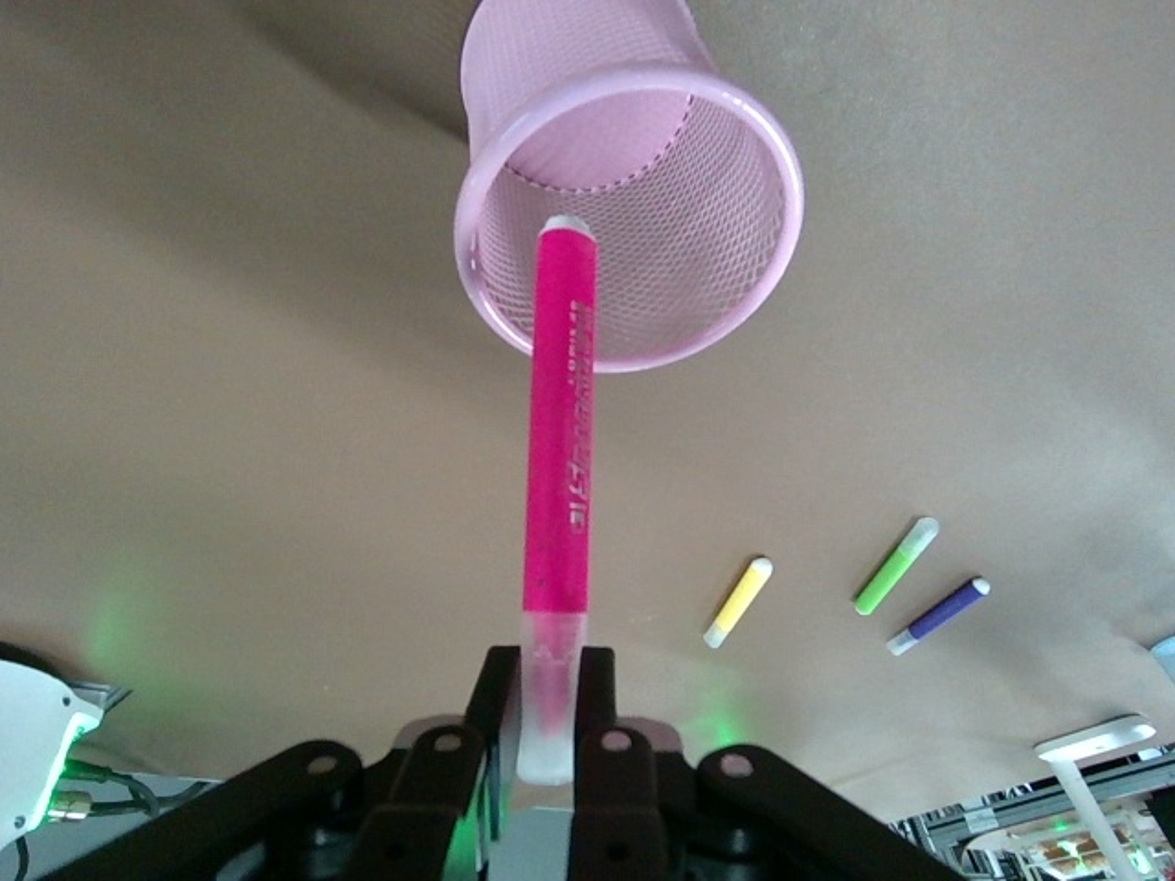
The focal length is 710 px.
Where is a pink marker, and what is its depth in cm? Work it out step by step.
Position in the image: (560, 375)
Opposite edges: (550, 784), (567, 217)
Size in pixels = sqrt((567 - 550)^2 + (784 - 217)^2) = 567 px
Actual size: about 13.0 cm
Distance = focal length * actual size / size in pixels = 710 * 13.0 / 567 = 16.3 cm
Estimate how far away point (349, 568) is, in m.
0.458
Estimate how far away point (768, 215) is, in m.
0.192
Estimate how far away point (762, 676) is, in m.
0.725
